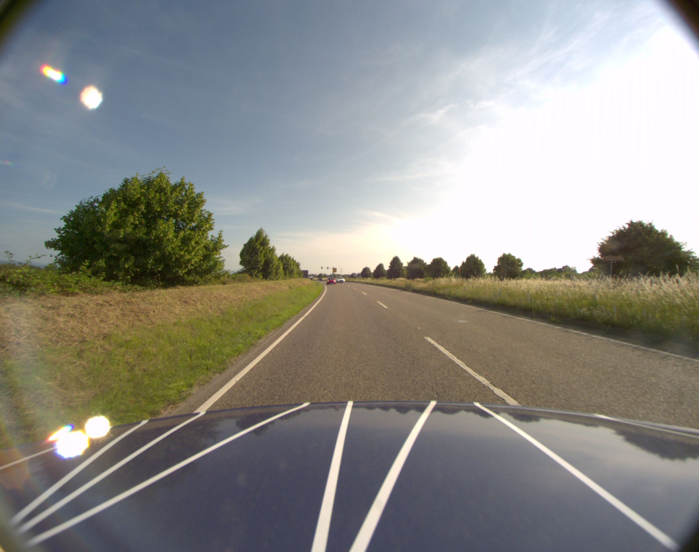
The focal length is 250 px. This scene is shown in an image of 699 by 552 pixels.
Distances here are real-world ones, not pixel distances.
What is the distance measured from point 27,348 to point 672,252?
1369 inches

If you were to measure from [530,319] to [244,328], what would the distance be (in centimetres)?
932

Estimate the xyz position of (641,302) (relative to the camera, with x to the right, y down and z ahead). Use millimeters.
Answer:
(8305, 667, 7011)

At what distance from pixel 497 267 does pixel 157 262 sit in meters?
42.8

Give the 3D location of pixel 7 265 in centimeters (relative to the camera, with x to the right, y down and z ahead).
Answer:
(-871, -33, 622)

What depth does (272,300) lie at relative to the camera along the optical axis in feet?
41.2

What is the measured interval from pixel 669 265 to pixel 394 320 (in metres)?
27.9

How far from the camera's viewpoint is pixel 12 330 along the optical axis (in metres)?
3.40

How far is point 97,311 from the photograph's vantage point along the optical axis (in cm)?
471

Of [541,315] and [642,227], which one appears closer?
[541,315]

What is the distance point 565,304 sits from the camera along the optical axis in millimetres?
8148

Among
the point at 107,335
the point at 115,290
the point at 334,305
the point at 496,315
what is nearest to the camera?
the point at 107,335

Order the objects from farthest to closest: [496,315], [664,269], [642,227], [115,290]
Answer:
[642,227], [664,269], [496,315], [115,290]

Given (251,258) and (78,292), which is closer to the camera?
(78,292)

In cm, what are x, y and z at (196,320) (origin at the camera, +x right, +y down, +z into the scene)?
(-407, 110, 650)

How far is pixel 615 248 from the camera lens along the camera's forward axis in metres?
22.4

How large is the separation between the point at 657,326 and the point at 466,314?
200 inches

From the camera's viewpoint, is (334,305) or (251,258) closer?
(334,305)

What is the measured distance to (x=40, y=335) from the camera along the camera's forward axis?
11.6 ft

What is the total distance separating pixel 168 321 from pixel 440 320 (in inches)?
318

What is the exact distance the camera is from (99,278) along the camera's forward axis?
832cm

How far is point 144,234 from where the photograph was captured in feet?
31.1

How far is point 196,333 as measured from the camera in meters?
5.83
